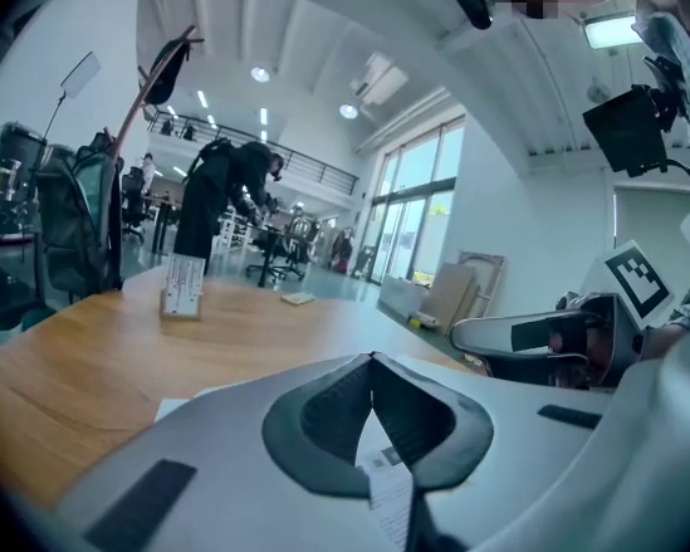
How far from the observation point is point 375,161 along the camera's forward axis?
5.39 meters

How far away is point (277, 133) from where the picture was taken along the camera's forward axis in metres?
4.89

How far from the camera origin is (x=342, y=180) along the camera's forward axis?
19.449 feet

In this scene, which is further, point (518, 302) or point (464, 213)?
point (464, 213)

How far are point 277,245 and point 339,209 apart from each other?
4000mm

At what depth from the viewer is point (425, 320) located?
2417 mm

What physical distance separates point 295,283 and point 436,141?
452.6 cm

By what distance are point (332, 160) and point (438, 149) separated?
342.0 centimetres

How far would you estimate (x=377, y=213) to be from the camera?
5.30 m

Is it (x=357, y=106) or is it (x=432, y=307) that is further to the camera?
(x=357, y=106)

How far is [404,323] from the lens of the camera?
2.46 metres

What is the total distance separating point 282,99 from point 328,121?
5.159 ft

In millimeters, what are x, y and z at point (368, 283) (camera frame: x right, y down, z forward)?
(626, 204, 4989)

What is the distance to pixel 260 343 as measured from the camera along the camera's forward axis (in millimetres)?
411

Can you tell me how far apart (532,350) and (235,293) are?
0.77 m

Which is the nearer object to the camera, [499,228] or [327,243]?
[499,228]

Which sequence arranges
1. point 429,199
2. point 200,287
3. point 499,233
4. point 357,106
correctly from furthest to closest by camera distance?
1. point 357,106
2. point 429,199
3. point 499,233
4. point 200,287

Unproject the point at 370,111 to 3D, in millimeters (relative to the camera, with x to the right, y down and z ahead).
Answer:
(622, -4765, 4338)

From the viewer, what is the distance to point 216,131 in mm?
4233

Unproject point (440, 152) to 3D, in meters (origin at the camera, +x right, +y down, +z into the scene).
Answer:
(2.137, -2.804, 3.481)

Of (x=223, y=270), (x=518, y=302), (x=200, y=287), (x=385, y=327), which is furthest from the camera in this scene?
(x=223, y=270)

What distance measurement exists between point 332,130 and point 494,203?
5.36m

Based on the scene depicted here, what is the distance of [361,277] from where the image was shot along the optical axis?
17.405ft
